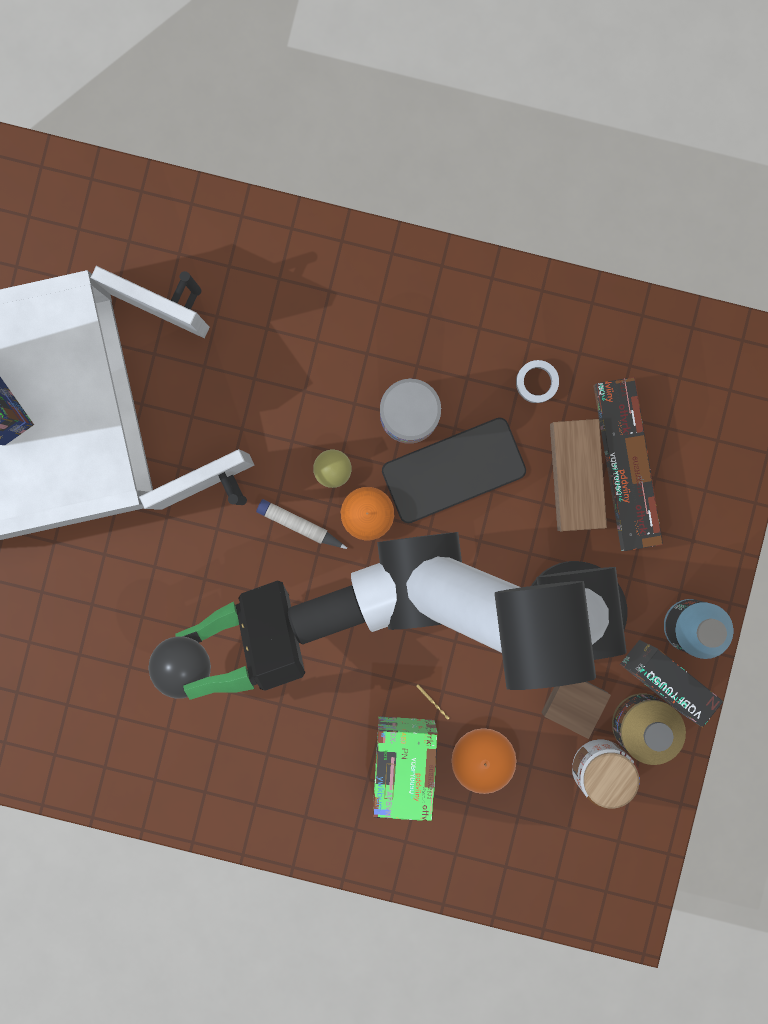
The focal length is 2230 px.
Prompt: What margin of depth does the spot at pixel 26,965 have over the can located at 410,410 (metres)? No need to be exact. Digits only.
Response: 0.7

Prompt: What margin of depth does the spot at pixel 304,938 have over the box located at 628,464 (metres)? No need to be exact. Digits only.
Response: 0.6

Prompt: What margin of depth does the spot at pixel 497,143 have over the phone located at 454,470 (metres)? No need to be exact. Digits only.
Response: 0.6

